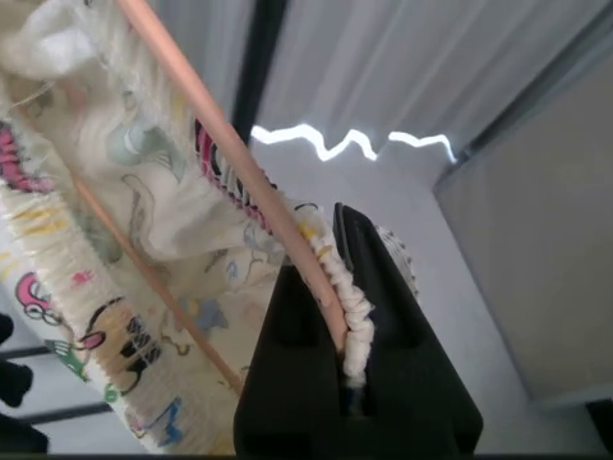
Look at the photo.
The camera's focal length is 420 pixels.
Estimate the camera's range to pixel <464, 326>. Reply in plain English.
In camera coordinates, pixel <464, 326> has a depth of 1.35 m.
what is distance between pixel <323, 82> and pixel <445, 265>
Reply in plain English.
The direct distance between pixel <323, 82> and pixel <445, 265> works out to 0.74 m.
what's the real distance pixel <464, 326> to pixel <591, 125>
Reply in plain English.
The actual distance between pixel <464, 326> and pixel <591, 125> is close to 0.68 m.
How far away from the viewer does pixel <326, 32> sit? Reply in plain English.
In this image, the depth of pixel <326, 32> is roughly 1.13 m.
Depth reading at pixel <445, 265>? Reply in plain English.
Relative to the camera, pixel <445, 265> sits at a depth of 1.45 m.
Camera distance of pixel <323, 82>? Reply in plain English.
The camera is separated from pixel <323, 82> by 1.31 m.
